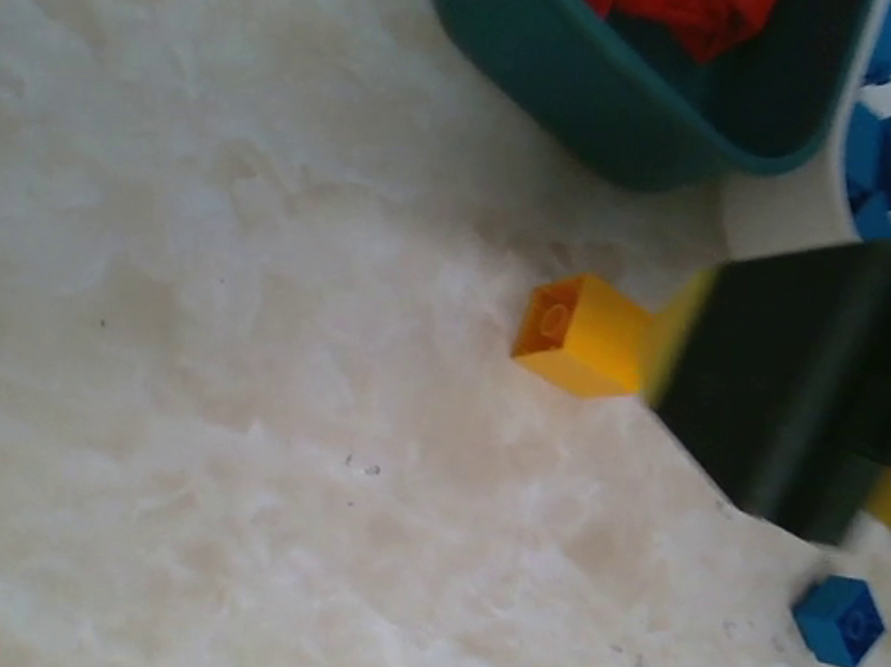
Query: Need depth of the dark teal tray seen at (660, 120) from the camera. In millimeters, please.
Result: Roughly 253 millimeters from the viewpoint.
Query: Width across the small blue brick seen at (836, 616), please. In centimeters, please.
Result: Just about 3.6 centimeters.
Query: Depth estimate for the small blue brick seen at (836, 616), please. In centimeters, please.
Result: Depth: 34.7 centimeters.
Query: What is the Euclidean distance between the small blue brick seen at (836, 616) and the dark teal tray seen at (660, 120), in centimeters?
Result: That's roughly 24.3 centimeters.
